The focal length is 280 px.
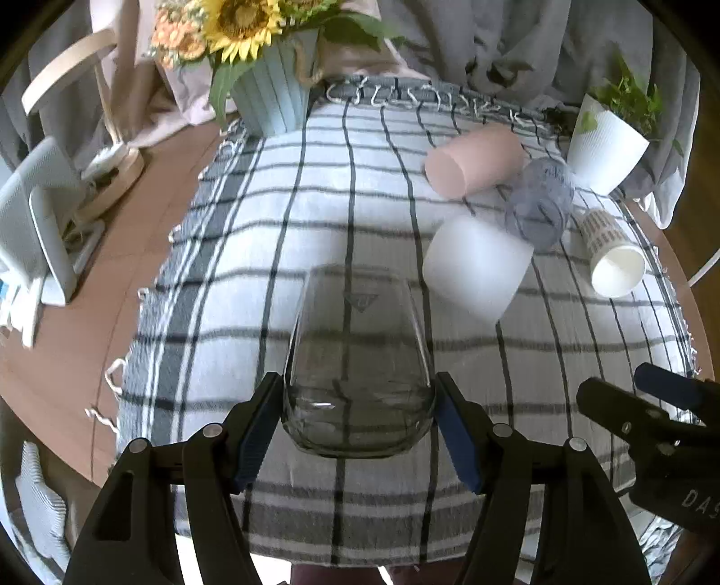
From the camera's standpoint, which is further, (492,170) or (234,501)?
(492,170)

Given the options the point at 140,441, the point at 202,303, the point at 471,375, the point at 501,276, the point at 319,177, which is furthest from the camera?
the point at 319,177

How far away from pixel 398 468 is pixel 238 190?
302 millimetres

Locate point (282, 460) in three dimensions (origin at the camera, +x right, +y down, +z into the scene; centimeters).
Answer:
(-4.7, 9.7, 15.0)

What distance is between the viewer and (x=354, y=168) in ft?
0.936

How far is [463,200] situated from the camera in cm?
26.3

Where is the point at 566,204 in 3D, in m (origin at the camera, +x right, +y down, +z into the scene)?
(0.199, -0.095, 0.193)

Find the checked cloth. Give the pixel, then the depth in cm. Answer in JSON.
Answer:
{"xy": [315, 216], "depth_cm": 24.5}

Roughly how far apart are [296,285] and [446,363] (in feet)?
0.411

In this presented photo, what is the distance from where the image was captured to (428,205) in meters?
0.257

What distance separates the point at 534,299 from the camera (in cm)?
20.8

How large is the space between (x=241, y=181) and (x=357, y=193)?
0.452 feet

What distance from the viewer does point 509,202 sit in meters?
0.220

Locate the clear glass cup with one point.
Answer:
(358, 365)

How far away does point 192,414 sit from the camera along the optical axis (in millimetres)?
160

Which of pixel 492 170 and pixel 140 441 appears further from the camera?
pixel 492 170

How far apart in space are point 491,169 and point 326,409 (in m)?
0.266

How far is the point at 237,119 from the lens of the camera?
0.340 metres

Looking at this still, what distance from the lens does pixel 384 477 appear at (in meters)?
0.146
